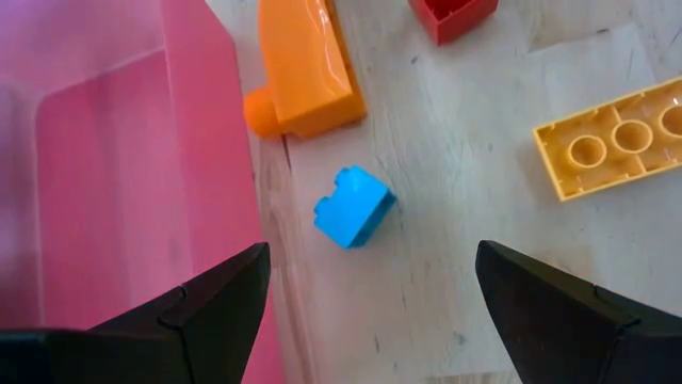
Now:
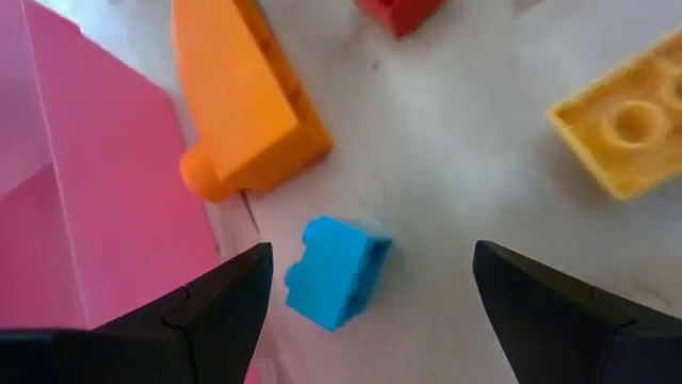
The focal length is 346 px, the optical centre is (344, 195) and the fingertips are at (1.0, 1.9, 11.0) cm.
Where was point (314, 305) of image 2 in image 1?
[335, 230]
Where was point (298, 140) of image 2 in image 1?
[347, 106]
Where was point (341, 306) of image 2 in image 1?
[355, 235]
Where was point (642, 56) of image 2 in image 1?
[605, 106]
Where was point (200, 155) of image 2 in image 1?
[265, 99]
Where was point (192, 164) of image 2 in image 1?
[256, 104]
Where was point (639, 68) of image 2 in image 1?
[601, 114]
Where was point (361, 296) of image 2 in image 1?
[367, 232]
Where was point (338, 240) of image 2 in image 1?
[364, 186]
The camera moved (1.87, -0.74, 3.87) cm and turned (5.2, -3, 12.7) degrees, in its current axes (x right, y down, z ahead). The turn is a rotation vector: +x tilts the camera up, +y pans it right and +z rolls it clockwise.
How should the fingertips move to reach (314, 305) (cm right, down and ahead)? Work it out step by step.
Same point in image 1: (335, 230)
Lens distortion: small
With the camera's turn undone = (335, 230) rotated by (-5.2, 3, -12.7) degrees = (365, 261)
Disparity in x = 365 - 314 = 51 px
Pixels from centre = 365 - 344 = 21 px
Depth = (focal length · move right - pixels from centre · move ahead) / disparity = (346 · 1.87 - 21 · 3.87) / 51 = (647.02 - 81.27) / 51 = 565.75 / 51 = 11.1 cm
Right of the camera = (x - centre x) · depth / focal length = (314 - 344) · 11.1 / 346 = -1.0 cm
Down from the camera = (y - centre y) · depth / focal length = (305 - 195) · 11.1 / 346 = 3.5 cm
Offset = (right, down, depth) - fingertips = (-1.0, 3.5, 11.1) - (1.0, 1.9, 11.0) = (-2.0, 1.6, 0.1) cm
Between the fingers? maybe
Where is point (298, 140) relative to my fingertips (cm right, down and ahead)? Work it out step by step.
Same point in image 1: (347, 106)
Lens distortion: small
With the camera's turn undone = (347, 106) rotated by (-5.2, 3, -12.7) degrees = (349, 138)
Disparity in x = 349 - 298 = 51 px
Pixels from centre = 349 - 344 = 5 px
Depth = (focal length · move right - pixels from centre · move ahead) / disparity = (346 · 1.87 - 5 · 3.87) / 51 = (647.02 - 19.35) / 51 = 627.67 / 51 = 12.3 cm
Right of the camera = (x - centre x) · depth / focal length = (298 - 344) · 12.3 / 346 = -1.6 cm
Down from the camera = (y - centre y) · depth / focal length = (140 - 195) · 12.3 / 346 = -2.0 cm
Offset = (right, down, depth) - fingertips = (-1.6, -2.0, 12.3) - (1.0, 1.9, 11.0) = (-2.6, -3.9, 1.3) cm
Between the fingers? no
